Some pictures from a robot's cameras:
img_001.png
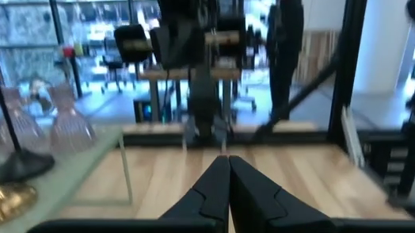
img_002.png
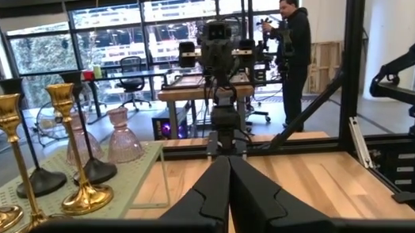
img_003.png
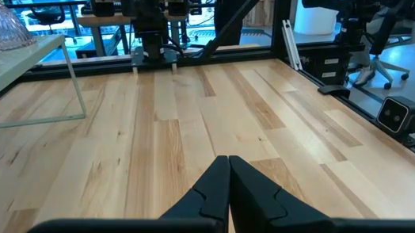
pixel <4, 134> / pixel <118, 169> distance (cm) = 26.2
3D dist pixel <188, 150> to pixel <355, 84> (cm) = 289.7
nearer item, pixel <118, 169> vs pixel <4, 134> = pixel <118, 169>
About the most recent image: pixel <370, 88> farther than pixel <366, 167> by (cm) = 226.1
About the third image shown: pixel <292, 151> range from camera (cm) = 38.5
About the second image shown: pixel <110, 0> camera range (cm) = 440.3
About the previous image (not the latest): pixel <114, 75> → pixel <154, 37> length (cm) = 99.2
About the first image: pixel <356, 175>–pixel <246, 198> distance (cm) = 60.7
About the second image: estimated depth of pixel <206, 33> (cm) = 65.3
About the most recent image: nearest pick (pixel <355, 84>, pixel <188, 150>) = pixel <188, 150>
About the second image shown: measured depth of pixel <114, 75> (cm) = 467.7
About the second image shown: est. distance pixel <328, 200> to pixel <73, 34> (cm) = 498.9
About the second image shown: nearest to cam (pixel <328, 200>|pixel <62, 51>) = pixel <328, 200>
